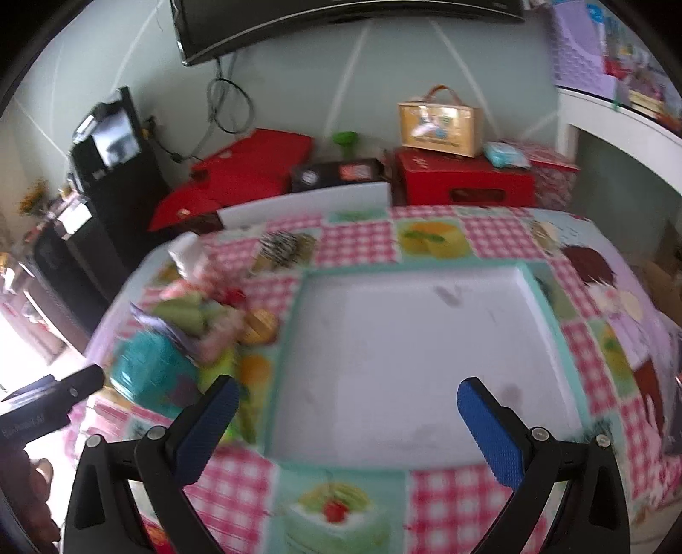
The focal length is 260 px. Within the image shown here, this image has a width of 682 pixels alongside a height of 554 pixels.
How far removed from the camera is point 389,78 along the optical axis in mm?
531

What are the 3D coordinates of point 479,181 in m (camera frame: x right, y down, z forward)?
(0.298, -0.265, 0.486)

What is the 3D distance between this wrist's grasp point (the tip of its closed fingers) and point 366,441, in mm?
112

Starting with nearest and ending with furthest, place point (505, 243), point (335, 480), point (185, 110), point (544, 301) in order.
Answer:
1. point (335, 480)
2. point (544, 301)
3. point (505, 243)
4. point (185, 110)

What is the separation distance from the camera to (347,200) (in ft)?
1.68

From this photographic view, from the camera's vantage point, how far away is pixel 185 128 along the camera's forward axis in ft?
2.08

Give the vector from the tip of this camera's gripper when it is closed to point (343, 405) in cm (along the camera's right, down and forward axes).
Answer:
(-0.3, 6.1, 10.0)

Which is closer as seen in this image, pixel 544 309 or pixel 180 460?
pixel 180 460

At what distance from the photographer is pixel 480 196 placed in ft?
1.64

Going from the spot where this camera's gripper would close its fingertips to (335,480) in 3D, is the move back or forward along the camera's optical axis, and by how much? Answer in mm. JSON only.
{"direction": "forward", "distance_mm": 53}

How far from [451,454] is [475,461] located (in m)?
0.02

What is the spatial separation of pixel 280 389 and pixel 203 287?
0.19 m

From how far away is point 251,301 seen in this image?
0.36 m

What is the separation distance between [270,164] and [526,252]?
1.794ft

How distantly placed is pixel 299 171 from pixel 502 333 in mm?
469

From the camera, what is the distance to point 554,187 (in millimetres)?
494

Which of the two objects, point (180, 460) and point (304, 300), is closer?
point (180, 460)

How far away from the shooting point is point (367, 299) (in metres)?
0.32

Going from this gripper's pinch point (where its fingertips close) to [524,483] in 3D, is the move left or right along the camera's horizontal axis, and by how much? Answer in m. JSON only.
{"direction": "right", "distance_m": 0.044}

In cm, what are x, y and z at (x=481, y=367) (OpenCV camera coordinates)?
(13.3, 6.6, 22.7)

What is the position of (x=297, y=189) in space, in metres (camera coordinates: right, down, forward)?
(-0.100, -0.232, 0.508)

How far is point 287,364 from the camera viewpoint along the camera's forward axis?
260 millimetres

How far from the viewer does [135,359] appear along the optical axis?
0.20m

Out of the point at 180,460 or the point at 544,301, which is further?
the point at 544,301

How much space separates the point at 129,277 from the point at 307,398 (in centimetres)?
79.5

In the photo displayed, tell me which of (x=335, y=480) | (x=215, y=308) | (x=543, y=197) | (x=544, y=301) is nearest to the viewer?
(x=335, y=480)

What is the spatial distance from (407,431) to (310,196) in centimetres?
47.4
